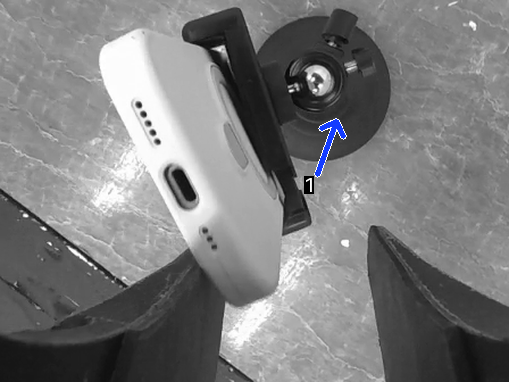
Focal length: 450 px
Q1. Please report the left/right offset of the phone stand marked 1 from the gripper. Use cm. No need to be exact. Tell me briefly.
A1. Approximately 3 centimetres to the right.

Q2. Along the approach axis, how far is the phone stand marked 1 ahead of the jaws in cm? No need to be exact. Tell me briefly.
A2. About 18 centimetres, forward only.

